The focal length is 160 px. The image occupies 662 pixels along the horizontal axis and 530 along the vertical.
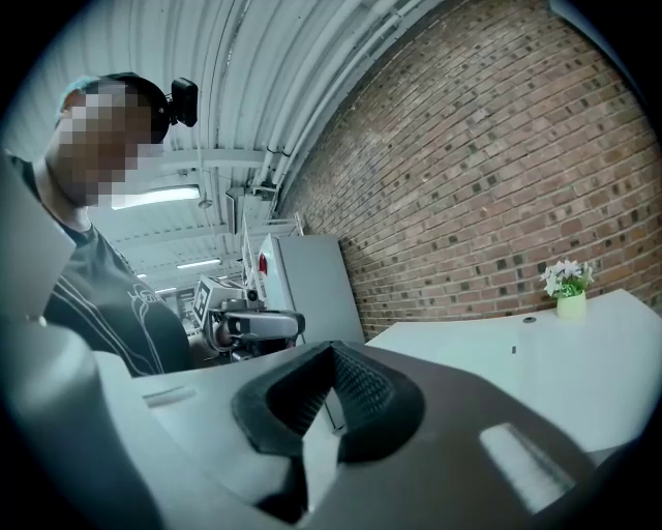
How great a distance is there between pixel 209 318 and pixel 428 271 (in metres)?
0.93

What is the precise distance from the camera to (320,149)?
4.504 feet

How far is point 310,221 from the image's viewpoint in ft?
5.64

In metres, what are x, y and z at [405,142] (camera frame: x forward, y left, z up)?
(0.719, -0.431, 0.699)

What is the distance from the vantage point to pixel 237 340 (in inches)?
7.37

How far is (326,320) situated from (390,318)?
0.45 metres

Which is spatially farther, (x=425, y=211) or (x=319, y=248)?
(x=319, y=248)

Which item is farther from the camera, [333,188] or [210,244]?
[210,244]

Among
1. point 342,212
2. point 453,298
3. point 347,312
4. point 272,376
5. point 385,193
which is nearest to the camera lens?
point 272,376

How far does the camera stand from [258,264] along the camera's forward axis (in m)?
1.43

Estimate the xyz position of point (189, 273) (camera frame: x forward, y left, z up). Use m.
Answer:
(3.408, 3.866, -0.288)

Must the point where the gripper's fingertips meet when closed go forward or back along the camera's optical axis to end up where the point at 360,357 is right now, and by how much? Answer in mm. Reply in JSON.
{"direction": "back", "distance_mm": 24}

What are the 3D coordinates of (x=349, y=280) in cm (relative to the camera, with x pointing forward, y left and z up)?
(134.1, -15.5, -14.5)

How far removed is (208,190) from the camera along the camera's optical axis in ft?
6.23

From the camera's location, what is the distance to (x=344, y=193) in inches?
47.67

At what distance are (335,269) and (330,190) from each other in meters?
0.73

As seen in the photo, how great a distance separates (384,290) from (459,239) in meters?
0.58

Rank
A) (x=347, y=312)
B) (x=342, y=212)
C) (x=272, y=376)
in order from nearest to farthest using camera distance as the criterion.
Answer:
1. (x=272, y=376)
2. (x=347, y=312)
3. (x=342, y=212)

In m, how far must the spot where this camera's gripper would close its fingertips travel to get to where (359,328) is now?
1.20

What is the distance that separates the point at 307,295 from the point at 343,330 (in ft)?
1.28

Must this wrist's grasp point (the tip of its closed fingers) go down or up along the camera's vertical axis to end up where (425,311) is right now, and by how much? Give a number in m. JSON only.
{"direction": "down", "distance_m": 0.228}

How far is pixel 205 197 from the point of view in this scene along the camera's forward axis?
1.70 meters

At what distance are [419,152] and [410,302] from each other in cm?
87.7

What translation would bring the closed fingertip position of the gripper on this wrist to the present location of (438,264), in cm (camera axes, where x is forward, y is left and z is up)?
(62.3, -56.9, 4.7)

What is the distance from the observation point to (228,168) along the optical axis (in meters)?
1.71

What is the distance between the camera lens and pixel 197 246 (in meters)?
3.20

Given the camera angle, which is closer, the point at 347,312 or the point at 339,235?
the point at 347,312
